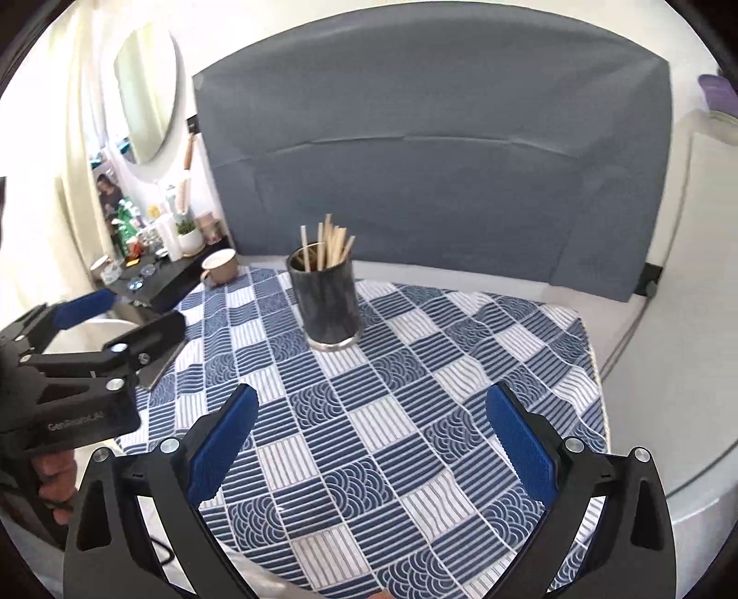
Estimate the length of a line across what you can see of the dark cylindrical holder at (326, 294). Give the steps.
Real span ≈ 19.3 cm
Edge pixels: (313, 243), (343, 348)
Span in the image = √((343 - 313)² + (348 - 243)²) = 109 px
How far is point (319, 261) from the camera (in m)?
0.476
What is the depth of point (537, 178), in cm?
44.1
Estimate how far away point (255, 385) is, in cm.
44.9
